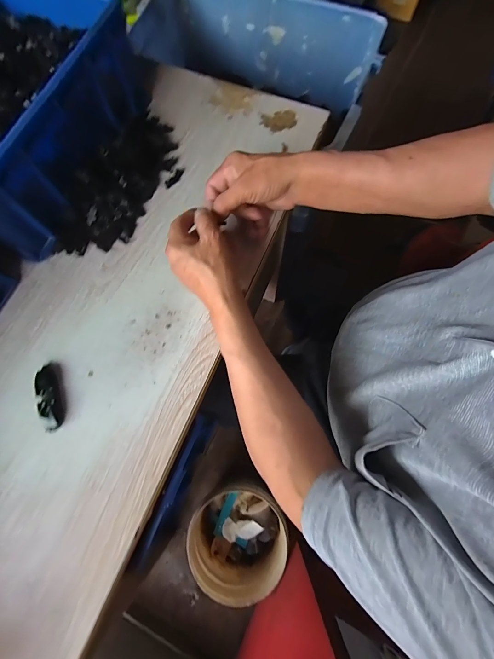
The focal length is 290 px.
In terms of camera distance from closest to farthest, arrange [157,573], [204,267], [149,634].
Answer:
[204,267] → [149,634] → [157,573]

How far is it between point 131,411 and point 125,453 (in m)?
0.049

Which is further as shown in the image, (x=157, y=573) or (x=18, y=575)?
(x=157, y=573)

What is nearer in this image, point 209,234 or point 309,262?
point 209,234

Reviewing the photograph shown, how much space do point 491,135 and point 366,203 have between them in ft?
0.409

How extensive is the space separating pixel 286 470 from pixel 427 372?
159mm

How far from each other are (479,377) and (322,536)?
18.8 cm

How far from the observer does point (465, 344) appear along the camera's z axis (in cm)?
22.7

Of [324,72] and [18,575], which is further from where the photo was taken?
[324,72]

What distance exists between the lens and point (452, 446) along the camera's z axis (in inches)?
8.08

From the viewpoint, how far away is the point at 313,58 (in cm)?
69.3

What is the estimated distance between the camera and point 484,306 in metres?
0.241

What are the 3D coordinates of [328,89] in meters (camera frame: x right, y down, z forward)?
(0.208, -0.613, 0.749)

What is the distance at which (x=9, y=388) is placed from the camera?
14.52 inches

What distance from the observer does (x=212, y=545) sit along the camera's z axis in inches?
35.28

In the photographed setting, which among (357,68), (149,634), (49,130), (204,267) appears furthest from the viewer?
(149,634)

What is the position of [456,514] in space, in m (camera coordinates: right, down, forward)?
(0.144, 0.126, 0.201)

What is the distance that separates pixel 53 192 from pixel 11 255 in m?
0.105

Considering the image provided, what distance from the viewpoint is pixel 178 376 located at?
0.369m

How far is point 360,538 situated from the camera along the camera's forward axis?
0.230 metres

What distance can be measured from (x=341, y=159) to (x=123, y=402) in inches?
15.04

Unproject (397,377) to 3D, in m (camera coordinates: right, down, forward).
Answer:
(0.150, 0.048, 0.293)

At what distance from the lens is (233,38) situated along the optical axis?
0.717 meters
